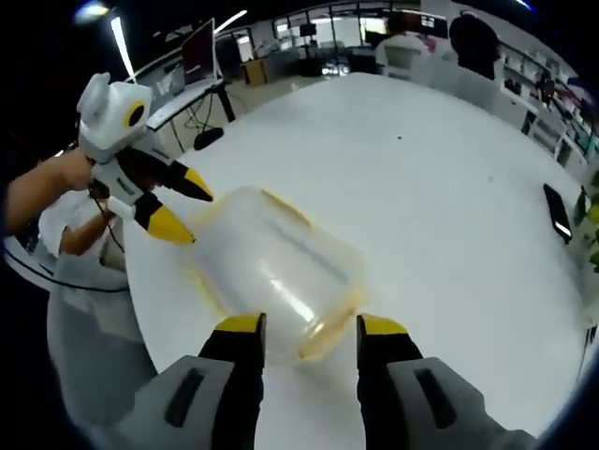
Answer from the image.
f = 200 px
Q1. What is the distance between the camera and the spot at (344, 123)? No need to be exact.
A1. 16 in.

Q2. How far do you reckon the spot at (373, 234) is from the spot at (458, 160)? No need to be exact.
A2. 10 in.

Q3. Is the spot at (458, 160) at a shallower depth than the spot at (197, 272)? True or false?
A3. False.

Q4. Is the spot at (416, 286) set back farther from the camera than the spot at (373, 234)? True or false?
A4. False.

